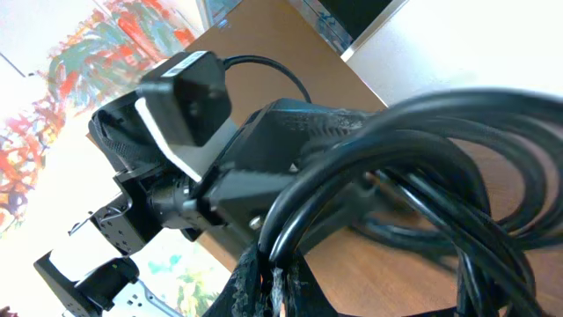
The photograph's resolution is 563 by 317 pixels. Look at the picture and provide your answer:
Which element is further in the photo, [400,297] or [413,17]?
[413,17]

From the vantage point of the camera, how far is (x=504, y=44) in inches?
22.29

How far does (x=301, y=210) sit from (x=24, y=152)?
359.7 cm

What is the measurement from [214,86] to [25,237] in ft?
11.660

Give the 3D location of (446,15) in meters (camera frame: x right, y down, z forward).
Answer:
(0.365, -0.310, 0.620)

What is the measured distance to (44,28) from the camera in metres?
2.680

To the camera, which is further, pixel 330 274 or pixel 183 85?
pixel 330 274

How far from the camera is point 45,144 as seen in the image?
2.731 m

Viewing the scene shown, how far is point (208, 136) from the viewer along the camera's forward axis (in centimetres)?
17.4

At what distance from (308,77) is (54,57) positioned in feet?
9.439

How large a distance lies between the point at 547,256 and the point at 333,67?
2.797ft

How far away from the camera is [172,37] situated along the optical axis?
2.811 metres

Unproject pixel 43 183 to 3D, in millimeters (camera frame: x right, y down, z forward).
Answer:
(-2271, 255, 2726)

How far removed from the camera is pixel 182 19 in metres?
2.810

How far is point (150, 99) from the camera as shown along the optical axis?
6.07 inches

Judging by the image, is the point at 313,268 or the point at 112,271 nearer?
the point at 112,271

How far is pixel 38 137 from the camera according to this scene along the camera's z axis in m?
2.724

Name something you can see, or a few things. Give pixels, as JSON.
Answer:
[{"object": "strands", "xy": [396, 150]}]
